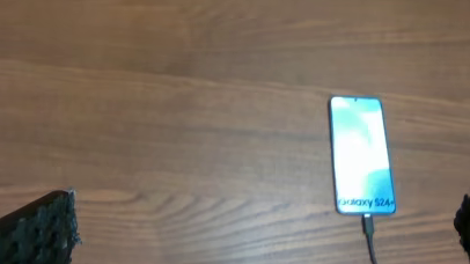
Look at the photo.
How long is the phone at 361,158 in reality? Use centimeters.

Maybe 15.6 centimeters.

